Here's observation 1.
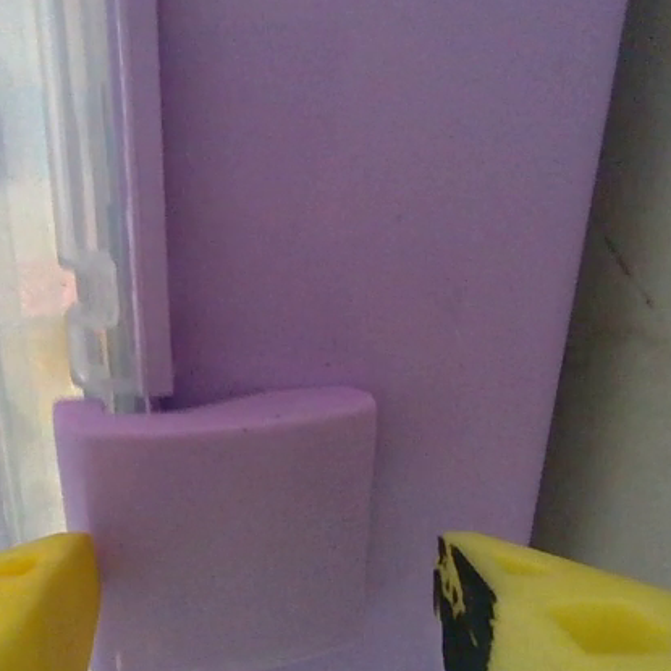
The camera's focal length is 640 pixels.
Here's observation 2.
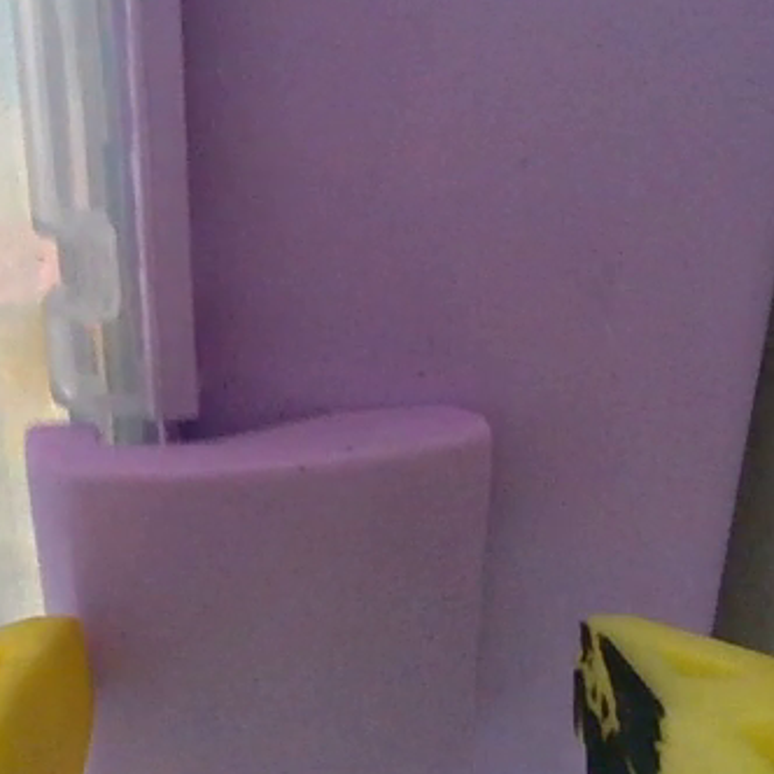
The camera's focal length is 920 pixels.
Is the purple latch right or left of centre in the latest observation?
left
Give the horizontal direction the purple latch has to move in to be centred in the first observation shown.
right
